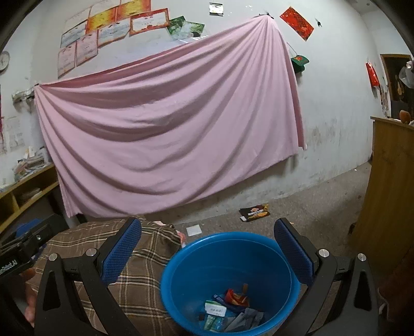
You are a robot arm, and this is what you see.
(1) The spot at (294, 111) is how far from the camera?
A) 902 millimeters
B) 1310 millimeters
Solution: A
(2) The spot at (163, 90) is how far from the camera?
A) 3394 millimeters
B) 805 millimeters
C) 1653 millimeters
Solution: B
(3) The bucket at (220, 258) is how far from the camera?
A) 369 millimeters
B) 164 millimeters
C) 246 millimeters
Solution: A
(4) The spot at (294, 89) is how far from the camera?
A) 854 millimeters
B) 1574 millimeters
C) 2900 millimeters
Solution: A
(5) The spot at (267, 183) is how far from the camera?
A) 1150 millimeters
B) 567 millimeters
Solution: A
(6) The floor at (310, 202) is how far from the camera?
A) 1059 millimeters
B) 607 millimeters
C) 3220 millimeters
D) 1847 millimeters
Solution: A
